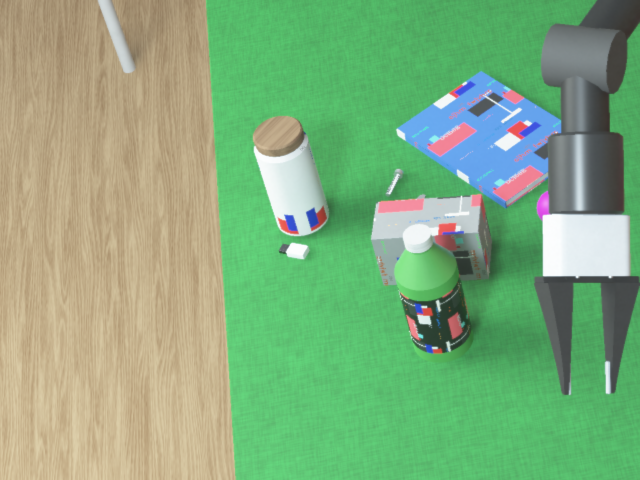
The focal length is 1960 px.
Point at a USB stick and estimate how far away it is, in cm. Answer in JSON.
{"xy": [294, 250], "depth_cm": 230.8}
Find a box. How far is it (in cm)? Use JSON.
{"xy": [447, 226], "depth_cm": 218.4}
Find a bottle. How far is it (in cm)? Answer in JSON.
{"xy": [432, 297], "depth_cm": 207.3}
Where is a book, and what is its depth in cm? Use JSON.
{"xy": [486, 138], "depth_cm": 237.5}
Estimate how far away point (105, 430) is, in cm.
348.4
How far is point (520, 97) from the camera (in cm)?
241.6
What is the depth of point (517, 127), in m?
2.377
